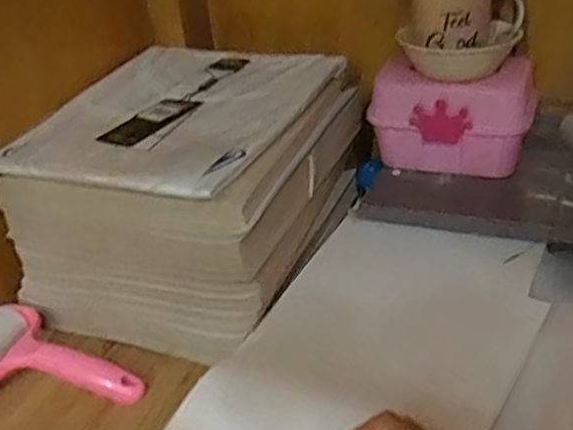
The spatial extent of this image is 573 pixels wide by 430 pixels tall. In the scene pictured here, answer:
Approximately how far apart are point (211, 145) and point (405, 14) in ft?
1.34

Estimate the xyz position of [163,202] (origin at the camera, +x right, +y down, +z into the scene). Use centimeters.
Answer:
(-10.5, -1.1, 59.1)

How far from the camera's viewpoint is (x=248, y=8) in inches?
36.65

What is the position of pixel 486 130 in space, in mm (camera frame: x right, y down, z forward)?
(212, -89, 723)

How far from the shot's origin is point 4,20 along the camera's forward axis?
27.20 inches

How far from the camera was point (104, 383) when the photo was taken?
62.0 centimetres

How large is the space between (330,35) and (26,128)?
0.43 metres

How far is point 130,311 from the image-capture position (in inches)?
26.25

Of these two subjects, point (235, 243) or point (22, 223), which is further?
point (22, 223)

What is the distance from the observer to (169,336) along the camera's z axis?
0.66m

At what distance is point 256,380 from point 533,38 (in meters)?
0.73

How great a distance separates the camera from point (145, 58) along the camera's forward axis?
2.698 ft

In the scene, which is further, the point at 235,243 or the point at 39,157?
the point at 39,157

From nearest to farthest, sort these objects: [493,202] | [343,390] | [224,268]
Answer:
[343,390], [224,268], [493,202]

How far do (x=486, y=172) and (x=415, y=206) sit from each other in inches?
3.39

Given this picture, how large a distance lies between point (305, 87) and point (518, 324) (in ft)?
1.06

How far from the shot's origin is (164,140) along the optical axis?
663 millimetres

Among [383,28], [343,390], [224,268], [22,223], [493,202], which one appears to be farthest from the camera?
[383,28]

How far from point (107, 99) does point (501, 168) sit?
0.44m

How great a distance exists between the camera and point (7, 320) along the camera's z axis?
0.68 meters

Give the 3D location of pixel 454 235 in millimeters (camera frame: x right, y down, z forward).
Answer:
(177, 22, 721)

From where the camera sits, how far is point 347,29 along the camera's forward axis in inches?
37.22

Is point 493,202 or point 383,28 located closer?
point 493,202
